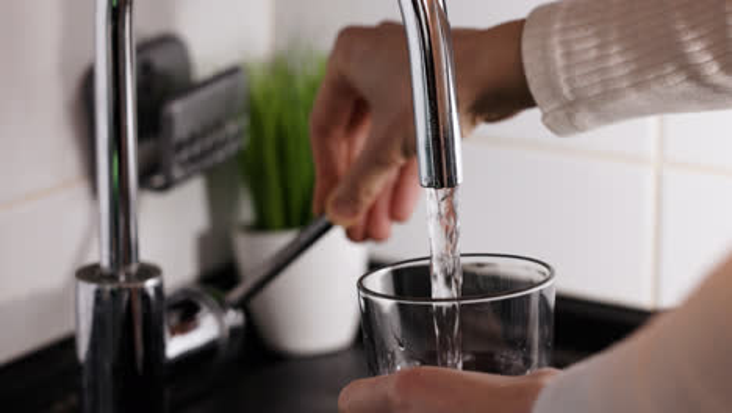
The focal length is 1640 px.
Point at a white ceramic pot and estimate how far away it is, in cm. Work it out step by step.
Position in the image: (305, 291)
Opposite edges: (243, 229), (346, 346)
Apparent size = √((346 - 243)² + (346 - 229)²) = 156 px
True size ≈ 10.1 cm
Distance from the camera = focal length · true size / apparent size = 1640 · 10.1 / 156 = 106.2 cm
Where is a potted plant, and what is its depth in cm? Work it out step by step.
Position in the image: (287, 210)
Opposite edges: (274, 60), (312, 354)
Apparent size = √((312 - 274)² + (354 - 60)²) = 296 px
True size ≈ 19.3 cm
Distance from the camera = focal length · true size / apparent size = 1640 · 19.3 / 296 = 106.9 cm
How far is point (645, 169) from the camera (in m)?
1.011
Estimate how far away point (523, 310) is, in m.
0.715
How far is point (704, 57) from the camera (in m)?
0.787
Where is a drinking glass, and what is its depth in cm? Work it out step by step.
Position in the image: (482, 308)
Opposite edges: (362, 318), (552, 312)
Apparent size = √((552 - 362)² + (318 - 312)²) = 190 px
True size ≈ 8.4 cm
Distance from the camera = focal length · true size / apparent size = 1640 · 8.4 / 190 = 72.5 cm
